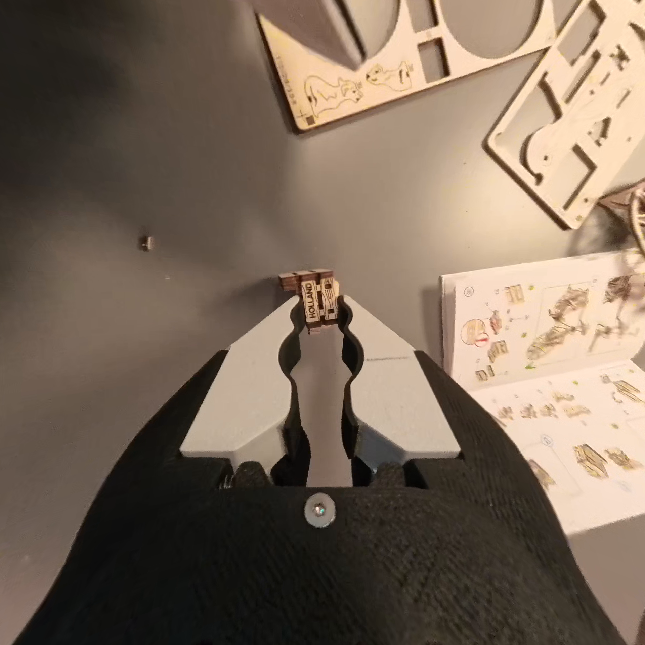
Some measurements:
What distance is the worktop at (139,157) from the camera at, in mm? 141 millimetres.
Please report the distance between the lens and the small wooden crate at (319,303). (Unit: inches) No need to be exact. That's 5 inches.
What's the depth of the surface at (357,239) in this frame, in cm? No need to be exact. Roughly 17 centimetres from the viewpoint.
